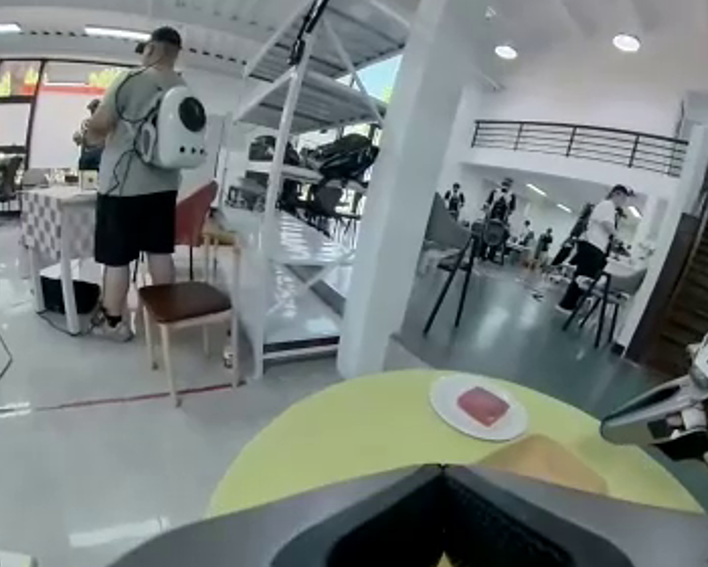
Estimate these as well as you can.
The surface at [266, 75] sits 255.4 centimetres from the camera.
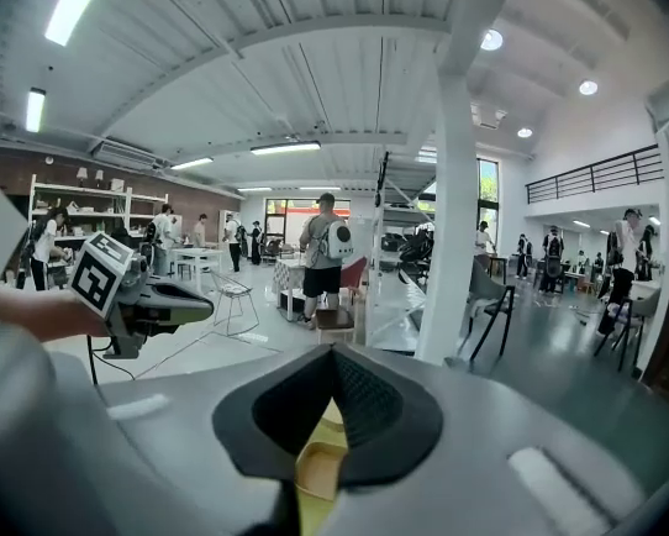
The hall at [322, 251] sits 202.9 centimetres from the camera.
